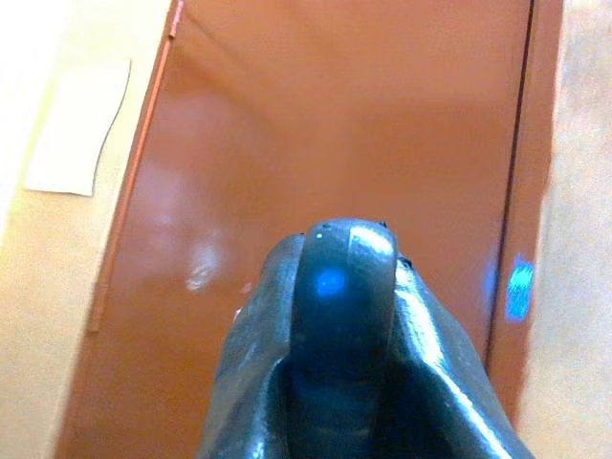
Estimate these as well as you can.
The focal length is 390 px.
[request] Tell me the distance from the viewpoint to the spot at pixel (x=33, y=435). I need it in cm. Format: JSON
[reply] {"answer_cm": 85.8}
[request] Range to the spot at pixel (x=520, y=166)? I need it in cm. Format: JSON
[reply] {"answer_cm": 52.2}
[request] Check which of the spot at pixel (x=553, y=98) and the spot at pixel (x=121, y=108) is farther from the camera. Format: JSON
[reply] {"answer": "spot at pixel (x=121, y=108)"}
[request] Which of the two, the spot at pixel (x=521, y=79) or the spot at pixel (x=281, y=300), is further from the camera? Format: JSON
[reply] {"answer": "spot at pixel (x=521, y=79)"}
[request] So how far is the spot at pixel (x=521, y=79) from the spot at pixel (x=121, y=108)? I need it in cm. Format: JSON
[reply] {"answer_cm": 84.2}
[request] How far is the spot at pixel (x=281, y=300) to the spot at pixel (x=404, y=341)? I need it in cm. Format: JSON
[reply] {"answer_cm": 2.2}
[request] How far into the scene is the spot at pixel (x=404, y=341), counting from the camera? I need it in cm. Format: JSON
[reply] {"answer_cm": 6.1}
